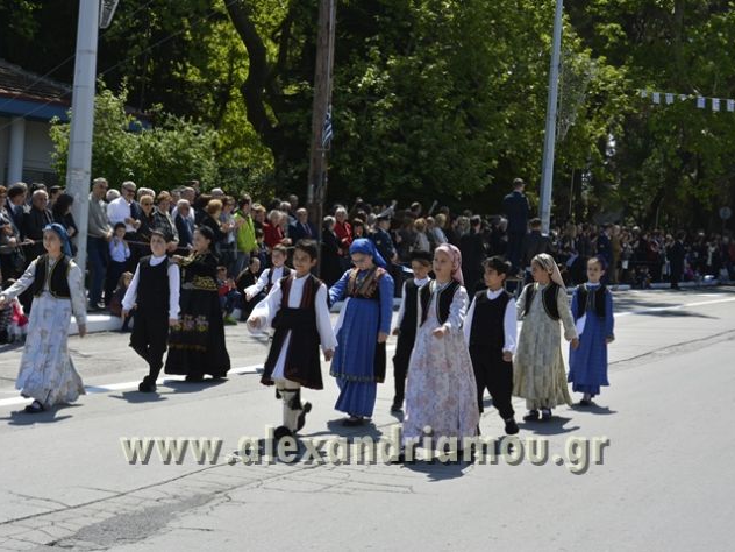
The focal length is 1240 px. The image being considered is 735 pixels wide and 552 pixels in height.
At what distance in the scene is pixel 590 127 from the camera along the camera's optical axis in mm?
38086

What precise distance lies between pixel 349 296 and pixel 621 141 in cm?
4432

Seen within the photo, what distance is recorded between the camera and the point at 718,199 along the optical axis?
54.6 metres

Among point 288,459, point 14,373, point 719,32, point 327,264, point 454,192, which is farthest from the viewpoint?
point 719,32

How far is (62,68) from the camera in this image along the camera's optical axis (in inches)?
1284

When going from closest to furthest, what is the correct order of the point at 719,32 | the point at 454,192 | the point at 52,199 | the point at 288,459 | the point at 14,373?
the point at 288,459
the point at 14,373
the point at 52,199
the point at 454,192
the point at 719,32

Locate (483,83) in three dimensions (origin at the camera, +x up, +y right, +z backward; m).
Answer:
(4.82, 2.90, -31.19)

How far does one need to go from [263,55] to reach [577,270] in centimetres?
974

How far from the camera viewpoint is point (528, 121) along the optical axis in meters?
33.4

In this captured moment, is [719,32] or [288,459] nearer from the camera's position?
[288,459]

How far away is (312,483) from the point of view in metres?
8.78

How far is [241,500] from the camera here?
26.9ft

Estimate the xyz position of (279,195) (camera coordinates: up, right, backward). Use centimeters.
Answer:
(197, -214, -3034)

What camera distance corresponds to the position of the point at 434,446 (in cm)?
1016

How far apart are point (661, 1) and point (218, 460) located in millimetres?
38547

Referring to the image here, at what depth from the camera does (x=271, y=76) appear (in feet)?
107

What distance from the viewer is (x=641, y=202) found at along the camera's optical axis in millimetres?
55245

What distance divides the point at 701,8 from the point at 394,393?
3712cm

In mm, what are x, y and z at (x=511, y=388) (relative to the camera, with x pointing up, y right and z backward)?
(-999, 1278, -11079)

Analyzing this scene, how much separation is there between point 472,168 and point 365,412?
19.4 m

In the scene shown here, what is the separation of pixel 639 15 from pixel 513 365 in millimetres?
37488

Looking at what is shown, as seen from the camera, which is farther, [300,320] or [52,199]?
[52,199]

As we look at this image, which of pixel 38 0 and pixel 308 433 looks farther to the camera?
pixel 38 0
